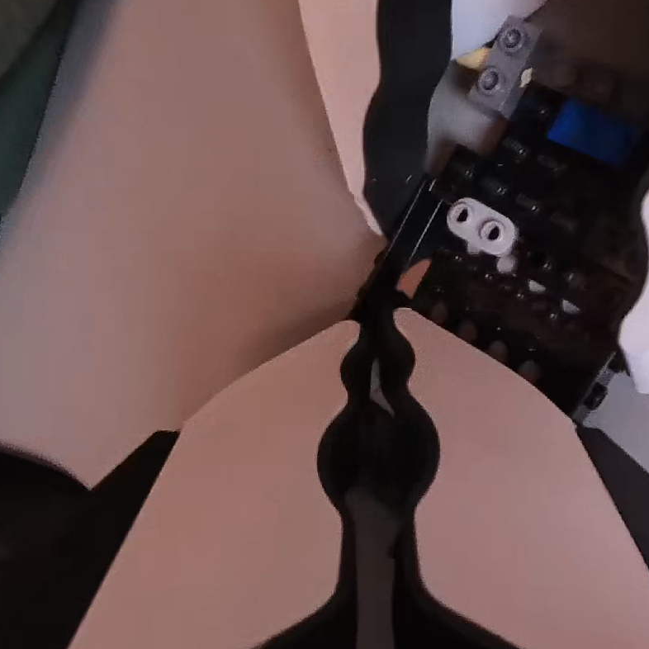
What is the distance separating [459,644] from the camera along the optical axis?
0.065 meters

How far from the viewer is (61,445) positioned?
221 mm

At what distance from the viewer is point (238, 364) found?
0.584ft

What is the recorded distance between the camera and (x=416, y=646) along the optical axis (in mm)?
72

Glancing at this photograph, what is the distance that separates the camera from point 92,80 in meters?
0.222

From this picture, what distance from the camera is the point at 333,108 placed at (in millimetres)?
124

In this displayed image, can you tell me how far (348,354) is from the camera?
114mm

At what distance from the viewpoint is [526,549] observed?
0.074 m

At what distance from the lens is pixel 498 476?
0.279ft
